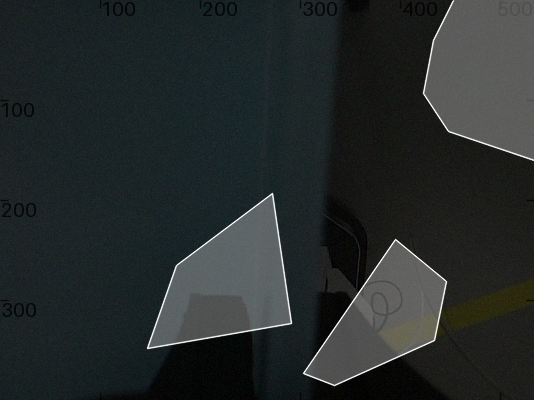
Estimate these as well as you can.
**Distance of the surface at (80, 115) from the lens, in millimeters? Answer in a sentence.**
The surface at (80, 115) lies at roughly 178 millimetres from the camera.

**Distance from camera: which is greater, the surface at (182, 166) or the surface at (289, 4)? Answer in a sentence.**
Comparing how far the surface at (182, 166) and the surface at (289, 4) are from the camera, the farther is the surface at (182, 166).

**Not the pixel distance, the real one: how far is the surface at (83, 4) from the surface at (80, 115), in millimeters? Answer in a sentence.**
The 3D distance between the surface at (83, 4) and the surface at (80, 115) comes to 49 millimetres.

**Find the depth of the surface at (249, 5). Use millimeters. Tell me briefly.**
The surface at (249, 5) sits 212 millimetres from the camera.

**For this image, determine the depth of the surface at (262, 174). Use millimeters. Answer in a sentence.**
The range from the camera to the surface at (262, 174) is 212 millimetres.

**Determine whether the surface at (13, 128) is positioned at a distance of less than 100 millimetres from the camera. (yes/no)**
no

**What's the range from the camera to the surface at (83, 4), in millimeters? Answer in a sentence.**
From the viewpoint of this photo, the surface at (83, 4) is 194 millimetres away.

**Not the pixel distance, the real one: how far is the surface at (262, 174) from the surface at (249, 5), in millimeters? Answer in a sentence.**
The distance separating the surface at (262, 174) and the surface at (249, 5) is roughly 72 millimetres.

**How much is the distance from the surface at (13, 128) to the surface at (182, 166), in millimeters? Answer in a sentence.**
The real-world distance between the surface at (13, 128) and the surface at (182, 166) is approximately 60 millimetres.

